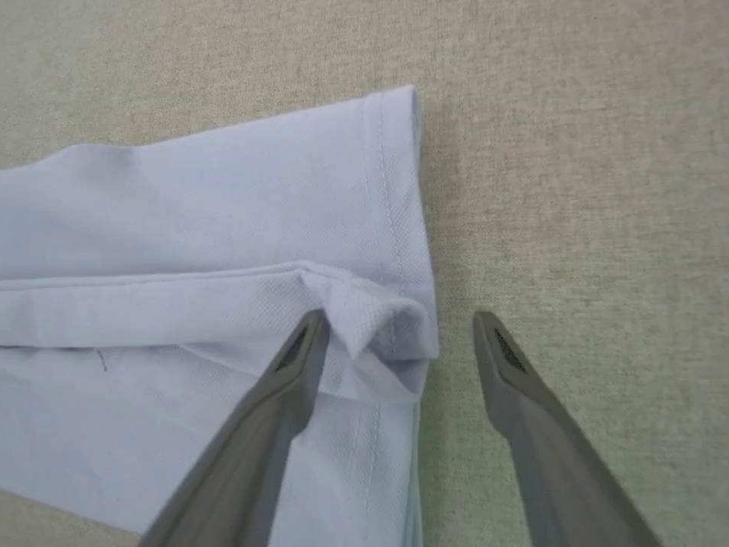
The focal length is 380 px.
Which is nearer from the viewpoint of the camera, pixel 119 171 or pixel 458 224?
pixel 458 224

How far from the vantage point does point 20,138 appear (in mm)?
223

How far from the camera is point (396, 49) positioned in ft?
0.50

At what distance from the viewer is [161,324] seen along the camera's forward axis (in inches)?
5.73

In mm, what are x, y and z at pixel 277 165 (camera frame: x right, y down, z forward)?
(-31, -39, 139)

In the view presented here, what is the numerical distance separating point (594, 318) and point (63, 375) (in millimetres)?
208

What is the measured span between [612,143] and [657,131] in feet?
0.05

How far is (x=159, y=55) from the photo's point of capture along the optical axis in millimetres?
199

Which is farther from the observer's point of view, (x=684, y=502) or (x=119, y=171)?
(x=119, y=171)

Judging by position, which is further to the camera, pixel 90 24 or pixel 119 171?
pixel 90 24

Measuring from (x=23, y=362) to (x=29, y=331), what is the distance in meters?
0.02

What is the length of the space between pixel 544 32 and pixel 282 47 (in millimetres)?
112

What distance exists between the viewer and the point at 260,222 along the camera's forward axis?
143mm

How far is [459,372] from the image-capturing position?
12.4cm

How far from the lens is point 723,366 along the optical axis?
0.10 m

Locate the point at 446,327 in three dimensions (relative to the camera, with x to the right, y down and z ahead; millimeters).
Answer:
(28, 18, 126)

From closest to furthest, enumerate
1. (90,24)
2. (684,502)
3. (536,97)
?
1. (684,502)
2. (536,97)
3. (90,24)

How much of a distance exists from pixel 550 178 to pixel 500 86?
0.133 feet

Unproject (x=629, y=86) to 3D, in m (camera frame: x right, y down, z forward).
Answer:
(0.091, -0.064, 0.118)

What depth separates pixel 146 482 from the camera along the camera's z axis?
0.520 feet

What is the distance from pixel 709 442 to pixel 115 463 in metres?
0.22

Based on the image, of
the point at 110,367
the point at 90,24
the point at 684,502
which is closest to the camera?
the point at 684,502

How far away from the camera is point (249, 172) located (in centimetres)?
14.5
